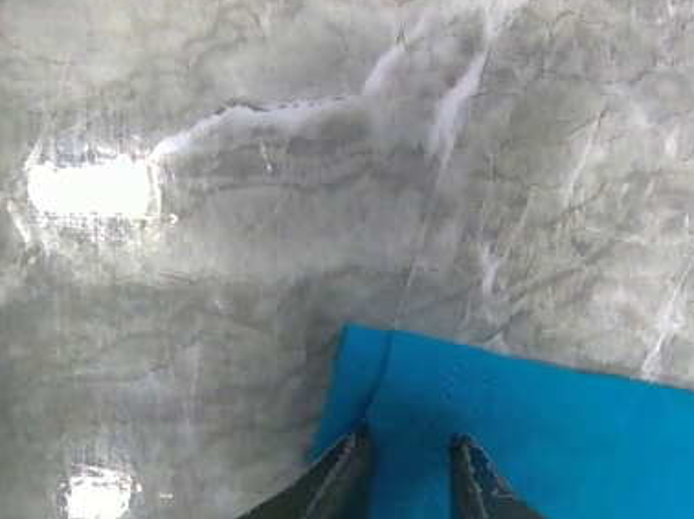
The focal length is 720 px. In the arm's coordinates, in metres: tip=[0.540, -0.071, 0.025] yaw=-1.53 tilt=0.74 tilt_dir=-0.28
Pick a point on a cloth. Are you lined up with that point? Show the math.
Cloth: at (689, 488)
Going straight down, the gripper lands at: (399, 438)
Gap right in the picture ≈ 0.072 m
Gap up in the picture ≈ -0.017 m
Picture right, in the arm's axes = (cos(yaw), sin(yaw)) = (cos(-1.53), sin(-1.53)) = (0.041, -0.999)
Picture up, in the arm's axes = (-sin(yaw), cos(yaw)) = (0.999, 0.041)
Move = gap right × picture right + gap up × picture up = 0.072 × (0.041, -0.999) + (-0.017) × (0.999, 0.041) = (-0.014, -0.073) m
Target = tip + move = (0.540, -0.071) + (-0.014, -0.073) = (0.526, -0.144) m
Length of the move = √((-0.014)² + (-0.073)²) = 0.074 m
Lined up (within 0.02 m)? 0.074 ≥ 0.02, so no
